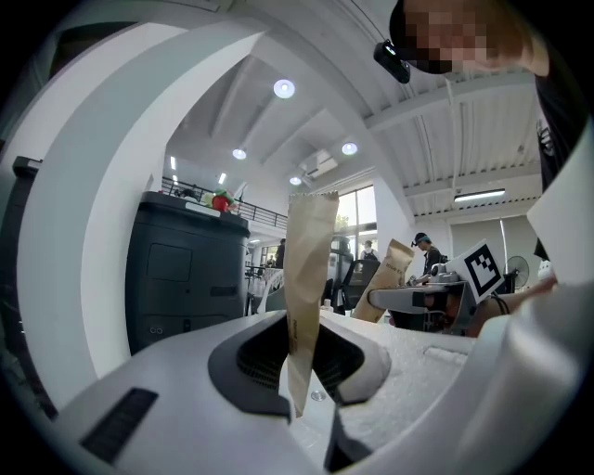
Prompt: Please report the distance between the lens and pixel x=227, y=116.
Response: 3.514 m.

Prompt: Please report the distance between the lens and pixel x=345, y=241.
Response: 1.358 m.

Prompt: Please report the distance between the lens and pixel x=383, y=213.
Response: 4.562 m.

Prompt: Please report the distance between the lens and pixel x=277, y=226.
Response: 6.866 m.

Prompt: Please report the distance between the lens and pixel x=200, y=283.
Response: 0.465 m.

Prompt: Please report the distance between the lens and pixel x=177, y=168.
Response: 4.237 m.

